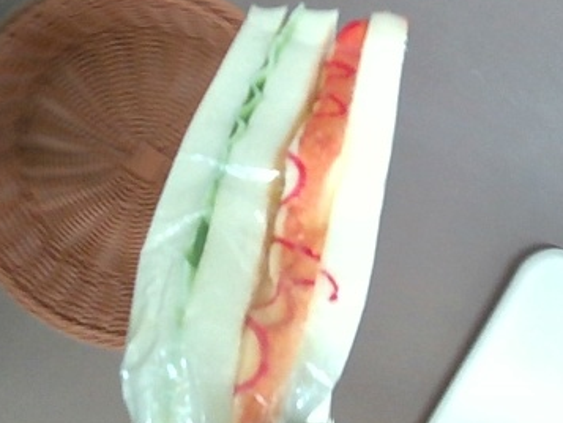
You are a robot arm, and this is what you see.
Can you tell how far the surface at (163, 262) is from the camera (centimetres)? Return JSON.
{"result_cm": 13.4}

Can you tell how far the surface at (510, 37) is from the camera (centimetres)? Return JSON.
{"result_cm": 48.2}

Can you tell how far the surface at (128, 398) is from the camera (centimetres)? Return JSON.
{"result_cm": 12.3}

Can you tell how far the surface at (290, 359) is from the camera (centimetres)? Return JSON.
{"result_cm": 12.4}

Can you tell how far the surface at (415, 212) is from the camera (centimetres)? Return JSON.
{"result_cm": 52.6}

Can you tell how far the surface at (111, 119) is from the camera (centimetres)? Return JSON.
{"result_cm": 50.3}

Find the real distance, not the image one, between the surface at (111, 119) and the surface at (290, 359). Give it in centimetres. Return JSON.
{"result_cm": 41.7}

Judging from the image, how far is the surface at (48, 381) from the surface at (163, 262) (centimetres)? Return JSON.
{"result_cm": 50.6}

